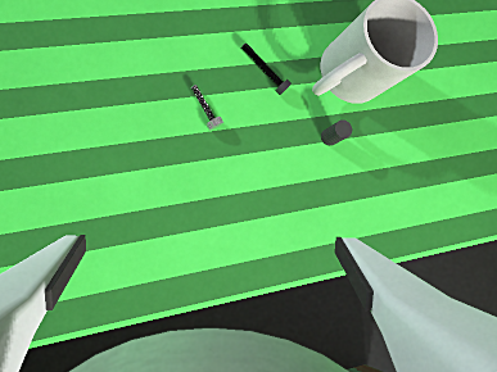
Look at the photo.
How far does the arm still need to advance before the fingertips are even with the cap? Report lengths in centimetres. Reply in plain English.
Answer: The cap: 26.3 cm.
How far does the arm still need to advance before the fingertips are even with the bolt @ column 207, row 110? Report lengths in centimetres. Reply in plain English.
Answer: The bolt @ column 207, row 110: 27.0 cm.
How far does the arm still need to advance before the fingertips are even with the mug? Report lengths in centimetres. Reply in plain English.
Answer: The mug: 30.9 cm.
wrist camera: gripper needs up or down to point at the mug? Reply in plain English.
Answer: Head up to aim at the mug.
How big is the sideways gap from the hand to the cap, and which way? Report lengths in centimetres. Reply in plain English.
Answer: 10.5 cm to the right.
